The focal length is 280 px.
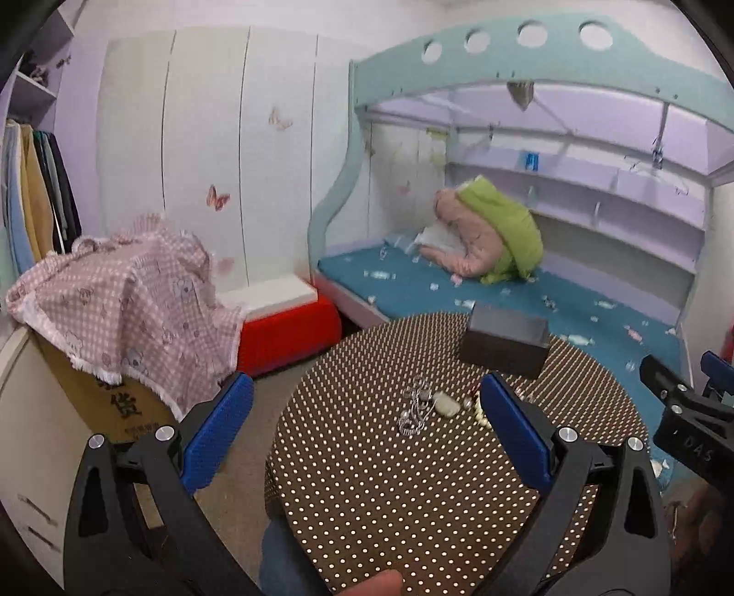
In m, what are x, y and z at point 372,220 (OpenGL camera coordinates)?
(0.033, 0.489, -1.794)

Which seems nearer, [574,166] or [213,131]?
[213,131]

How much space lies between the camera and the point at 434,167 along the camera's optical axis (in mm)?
1926

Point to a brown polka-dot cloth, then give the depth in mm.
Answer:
(413, 494), 242 mm

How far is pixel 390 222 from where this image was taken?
1881mm

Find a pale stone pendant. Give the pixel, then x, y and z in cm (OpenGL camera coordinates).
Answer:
(446,405), at (10.6, -14.8, -34.8)

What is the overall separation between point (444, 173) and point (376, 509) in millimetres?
2213

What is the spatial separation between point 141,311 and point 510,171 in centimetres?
204.0

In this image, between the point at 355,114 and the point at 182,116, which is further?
the point at 355,114

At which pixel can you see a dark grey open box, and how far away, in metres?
[504,342], 0.394 metres

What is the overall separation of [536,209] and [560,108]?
2.364 feet

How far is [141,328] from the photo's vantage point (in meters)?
0.537

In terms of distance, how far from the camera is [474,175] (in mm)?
1831

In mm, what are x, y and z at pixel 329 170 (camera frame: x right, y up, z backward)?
(-216, 708, -1484)

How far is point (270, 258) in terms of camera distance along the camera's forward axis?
1.487 m

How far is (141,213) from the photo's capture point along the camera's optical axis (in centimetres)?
96.6

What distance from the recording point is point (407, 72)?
3.215 ft

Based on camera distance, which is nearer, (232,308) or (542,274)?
(232,308)

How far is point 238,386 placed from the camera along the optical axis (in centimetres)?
9.7

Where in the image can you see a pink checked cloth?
(123, 298)

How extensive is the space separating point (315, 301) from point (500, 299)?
910mm
